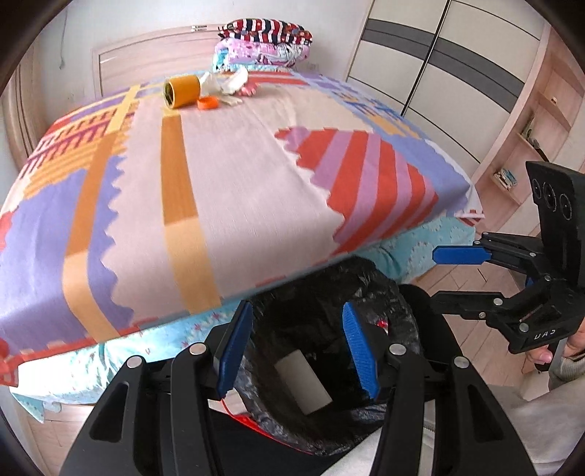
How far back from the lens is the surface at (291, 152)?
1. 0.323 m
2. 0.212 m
2. 0.212 m
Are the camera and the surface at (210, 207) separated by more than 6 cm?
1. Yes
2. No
1. Yes
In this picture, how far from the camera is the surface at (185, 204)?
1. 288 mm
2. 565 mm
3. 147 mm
3. 147 mm
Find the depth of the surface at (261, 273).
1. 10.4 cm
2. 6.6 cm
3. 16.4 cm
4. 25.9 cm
3. 16.4 cm
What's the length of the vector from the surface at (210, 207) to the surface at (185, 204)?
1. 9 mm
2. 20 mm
2. 20 mm
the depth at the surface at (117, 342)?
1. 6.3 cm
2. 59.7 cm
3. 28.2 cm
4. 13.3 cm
3. 28.2 cm
